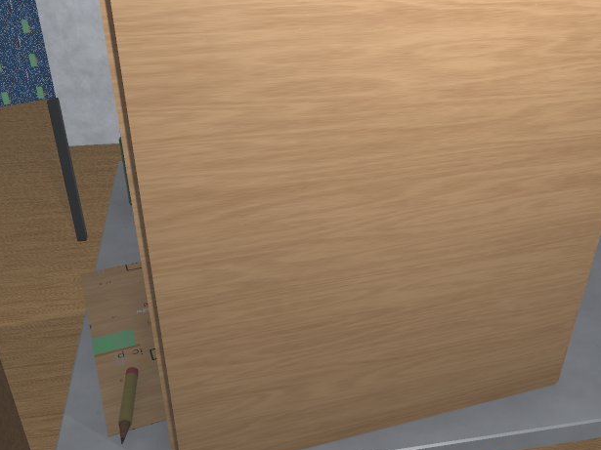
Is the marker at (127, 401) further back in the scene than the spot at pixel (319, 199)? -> Yes.
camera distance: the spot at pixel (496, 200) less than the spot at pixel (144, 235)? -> No.
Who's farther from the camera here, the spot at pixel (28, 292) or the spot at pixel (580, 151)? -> The spot at pixel (28, 292).
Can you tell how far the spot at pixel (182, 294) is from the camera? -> 45.0 centimeters.
